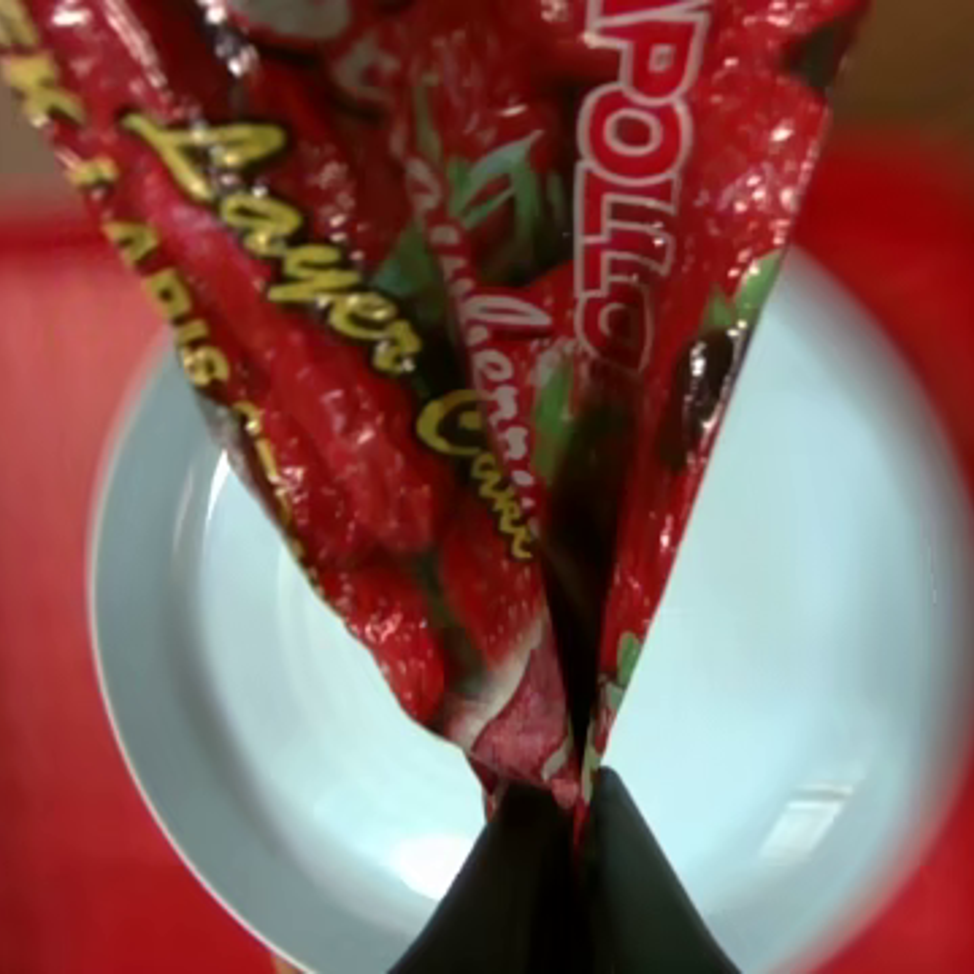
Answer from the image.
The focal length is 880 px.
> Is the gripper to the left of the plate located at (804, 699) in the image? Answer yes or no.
Yes
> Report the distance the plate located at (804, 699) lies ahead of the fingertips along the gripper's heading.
The plate located at (804, 699) is 3.2 in ahead.
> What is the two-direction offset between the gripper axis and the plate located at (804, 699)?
The gripper should go 2.0 in right and 1.9 in down.
